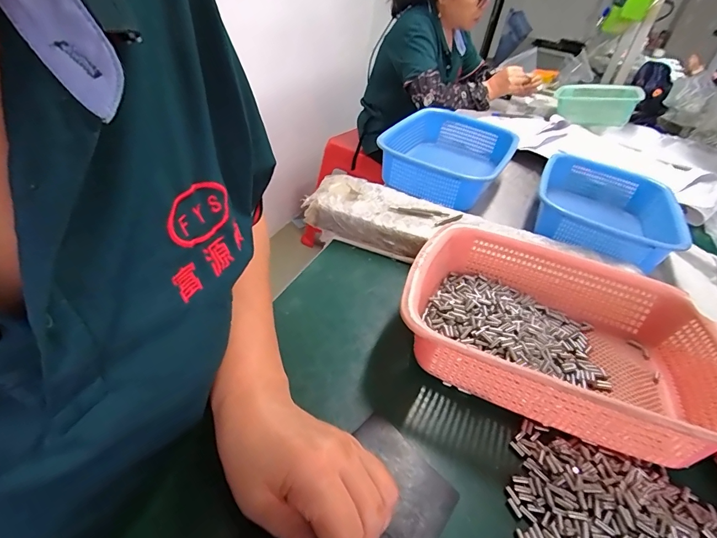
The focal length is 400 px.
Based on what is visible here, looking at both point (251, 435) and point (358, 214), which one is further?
point (358, 214)

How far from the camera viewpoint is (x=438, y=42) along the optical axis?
3.741 ft

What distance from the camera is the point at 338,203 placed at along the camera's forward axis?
53.5 cm

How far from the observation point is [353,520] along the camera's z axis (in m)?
0.227

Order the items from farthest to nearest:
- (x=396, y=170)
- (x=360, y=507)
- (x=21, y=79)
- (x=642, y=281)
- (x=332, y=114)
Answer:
(x=332, y=114)
(x=396, y=170)
(x=642, y=281)
(x=360, y=507)
(x=21, y=79)

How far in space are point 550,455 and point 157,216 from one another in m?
0.338

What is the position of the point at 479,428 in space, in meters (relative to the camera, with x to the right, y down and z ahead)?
(0.107, 0.140, 0.349)

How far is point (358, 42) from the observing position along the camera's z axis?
1.514 m

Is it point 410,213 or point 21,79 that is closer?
point 21,79

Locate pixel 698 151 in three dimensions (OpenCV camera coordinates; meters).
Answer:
(0.895, -0.309, 1.041)

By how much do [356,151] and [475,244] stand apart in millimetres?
1037

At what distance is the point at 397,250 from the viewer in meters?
0.532

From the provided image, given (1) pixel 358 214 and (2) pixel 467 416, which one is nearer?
(2) pixel 467 416

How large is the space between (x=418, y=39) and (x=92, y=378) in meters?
1.190

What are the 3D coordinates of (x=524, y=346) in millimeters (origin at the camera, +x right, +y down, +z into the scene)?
(163, 76, 387)

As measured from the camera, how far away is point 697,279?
616mm

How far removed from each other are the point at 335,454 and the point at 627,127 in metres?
1.239

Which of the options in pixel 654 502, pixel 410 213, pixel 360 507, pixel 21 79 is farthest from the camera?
pixel 410 213

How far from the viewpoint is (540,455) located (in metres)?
0.325

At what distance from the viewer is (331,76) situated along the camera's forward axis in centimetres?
147.5

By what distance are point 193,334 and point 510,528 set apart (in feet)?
0.849

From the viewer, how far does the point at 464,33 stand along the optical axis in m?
1.206

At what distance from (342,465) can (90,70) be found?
0.229m
